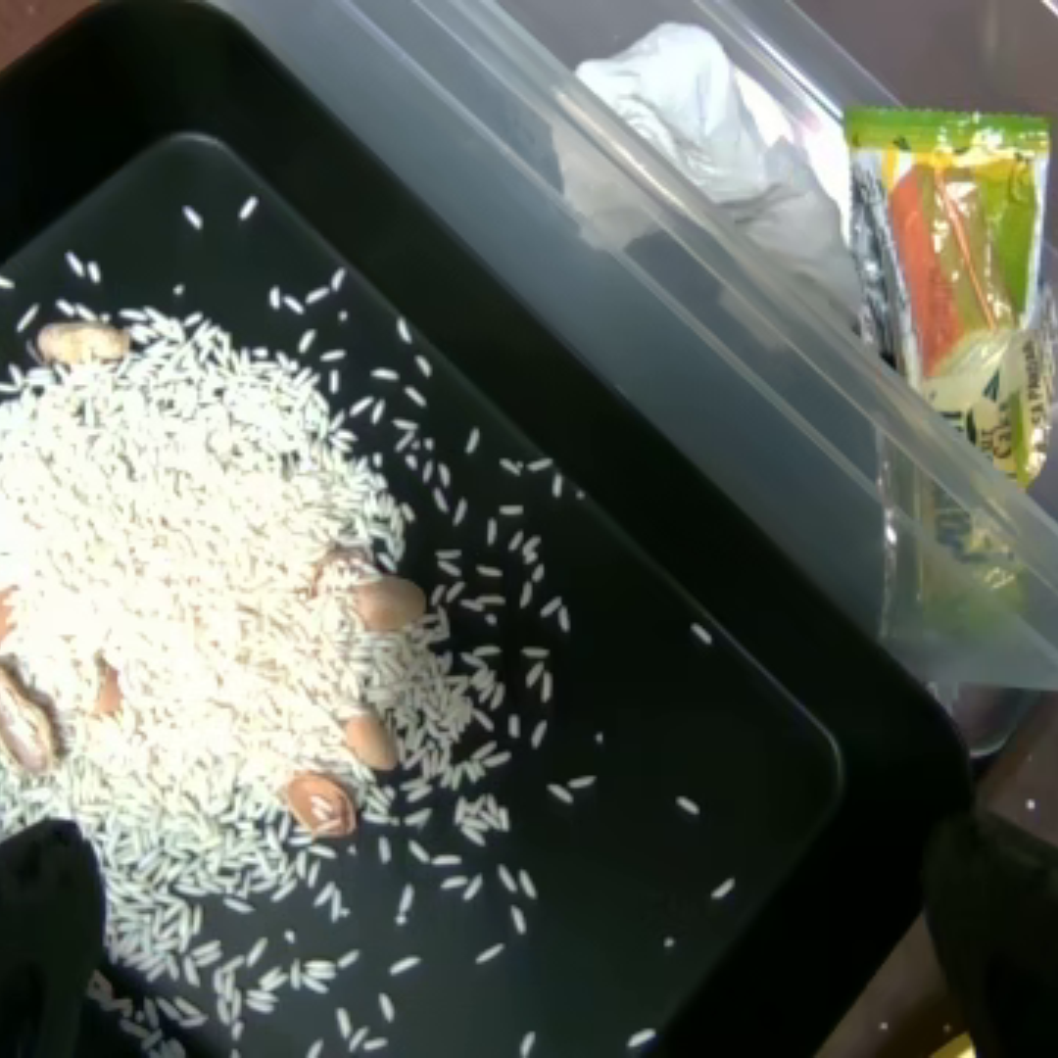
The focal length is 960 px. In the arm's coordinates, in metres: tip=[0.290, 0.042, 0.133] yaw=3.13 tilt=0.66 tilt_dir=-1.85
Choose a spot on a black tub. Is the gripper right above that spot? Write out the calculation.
Black tub: pixel (151, 119)
Going straight down, the gripper lands at: (386, 771)
Offset right in the image: about -0.064 m
Offset up in the image: about 0.159 m
Image right, in the arm's axes = (cos(yaw), sin(yaw)) = (cos(3.13), sin(3.13)) = (-1.000, 0.012)
Image up, in the arm's axes = (-sin(yaw), cos(yaw)) = (-0.012, -1.000)
Move = offset right * image right + offset up * image up = -0.064 * (-1.000, 0.012) + 0.159 * (-0.012, -1.000) = (0.062, -0.160) m
New position = tip + move = (0.290, 0.042) + (0.062, -0.160) = (0.352, -0.118) m
Length of the move = sqrt(0.062^2 + (-0.160)^2) = 0.172 m
Lined up (within 0.02 m)? 0.172 >= 0.02, so no
